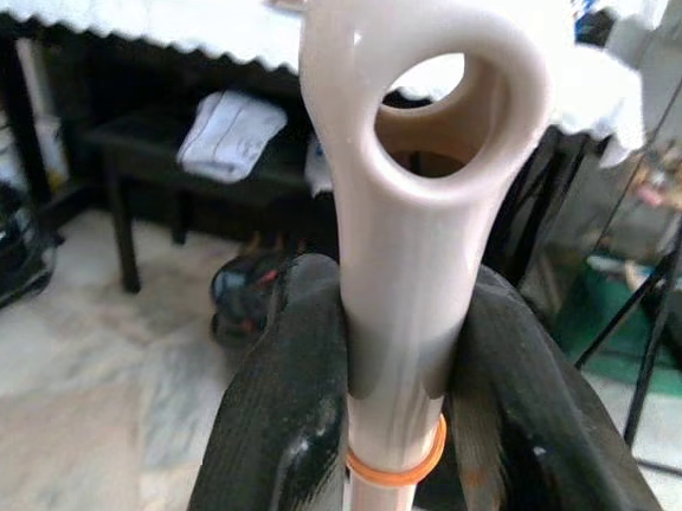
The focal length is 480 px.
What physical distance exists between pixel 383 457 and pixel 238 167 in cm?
84.8

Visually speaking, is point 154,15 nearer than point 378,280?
No

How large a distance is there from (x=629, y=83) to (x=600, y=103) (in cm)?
5.6

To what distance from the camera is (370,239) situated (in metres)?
0.065

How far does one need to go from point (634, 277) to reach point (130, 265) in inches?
49.17

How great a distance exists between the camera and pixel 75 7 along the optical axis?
0.898 metres

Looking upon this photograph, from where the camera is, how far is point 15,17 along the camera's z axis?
92.4 cm

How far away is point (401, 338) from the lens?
0.242 ft

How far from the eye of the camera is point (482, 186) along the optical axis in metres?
0.062

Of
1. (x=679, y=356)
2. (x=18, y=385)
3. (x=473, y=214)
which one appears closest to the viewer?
(x=473, y=214)

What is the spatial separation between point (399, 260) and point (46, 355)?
3.862ft

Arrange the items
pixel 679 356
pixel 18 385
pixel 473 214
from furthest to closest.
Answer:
pixel 18 385, pixel 679 356, pixel 473 214

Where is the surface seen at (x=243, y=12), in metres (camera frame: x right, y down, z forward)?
(-0.172, -0.431, 0.854)

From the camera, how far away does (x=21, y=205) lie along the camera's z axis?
42.59 inches

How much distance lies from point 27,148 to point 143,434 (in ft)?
2.517

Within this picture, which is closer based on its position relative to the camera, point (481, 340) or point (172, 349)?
point (481, 340)

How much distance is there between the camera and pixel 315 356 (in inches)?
2.63

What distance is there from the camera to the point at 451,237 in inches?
2.47

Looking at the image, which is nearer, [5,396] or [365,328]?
[365,328]

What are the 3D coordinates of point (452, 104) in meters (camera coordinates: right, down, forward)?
(0.016, -0.021, 0.067)

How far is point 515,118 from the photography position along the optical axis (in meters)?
0.060

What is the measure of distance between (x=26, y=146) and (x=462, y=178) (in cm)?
139.5

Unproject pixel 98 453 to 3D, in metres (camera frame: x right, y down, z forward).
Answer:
(-0.441, 0.362, 0.890)
